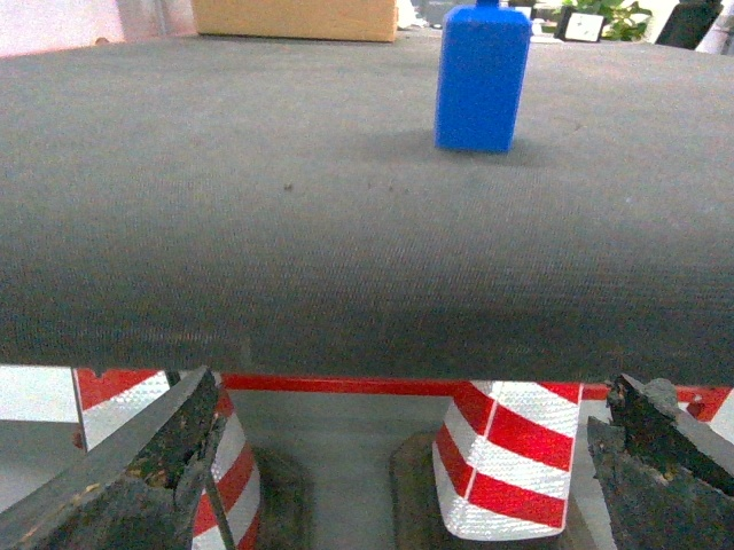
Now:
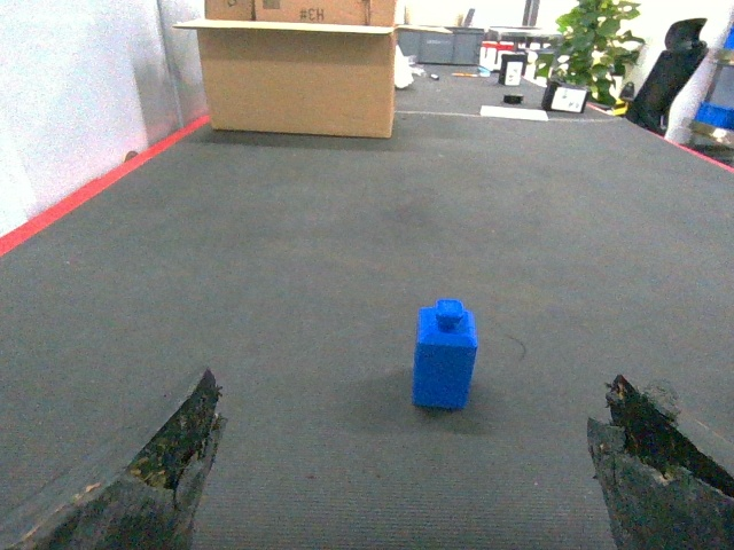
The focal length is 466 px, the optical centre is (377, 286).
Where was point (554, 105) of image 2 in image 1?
[569, 34]
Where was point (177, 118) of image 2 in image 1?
[159, 20]
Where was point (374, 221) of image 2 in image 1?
[378, 70]
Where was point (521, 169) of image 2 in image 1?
[541, 57]
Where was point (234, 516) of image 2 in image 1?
[171, 211]
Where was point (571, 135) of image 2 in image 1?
[591, 48]
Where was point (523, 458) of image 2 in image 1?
[600, 183]
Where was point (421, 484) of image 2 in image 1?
[456, 196]
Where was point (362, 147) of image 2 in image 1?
[364, 43]
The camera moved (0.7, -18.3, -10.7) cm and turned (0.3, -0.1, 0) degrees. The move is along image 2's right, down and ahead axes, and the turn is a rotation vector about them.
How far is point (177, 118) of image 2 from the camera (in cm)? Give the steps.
Same point in image 1: (159, 20)
Lens distortion: small
With the camera's turn undone = (159, 20) rotated by (-0.3, 0.1, 0) degrees = (161, 23)
Parallax in y = 23 − 118 = -95 px
Pixels from centre = 23 − 286 = -263 px
Depth = (focal length × move down − pixels from centre × move ahead) / parallax = (466 × (-18.3) − (-263) × (-10.7)) / (-95) = (-8527.8 − 2814.1) / (-95) = -11341.9 / (-95) = 119.4 cm
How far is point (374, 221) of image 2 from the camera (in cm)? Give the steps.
Same point in image 1: (378, 70)
Lens distortion: small
With the camera's turn undone = (378, 70) rotated by (-0.3, 0.1, 0) degrees = (379, 73)
Parallax in y = 73 − 221 = -148 px
Pixels from centre = 73 − 286 = -213 px
Depth = (focal length × move down − pixels from centre × move ahead) / parallax = (466 × (-18.3) − (-213) × (-10.7)) / (-148) = (-8527.8 − 2279.1) / (-148) = -10806.9 / (-148) = 73.0 cm
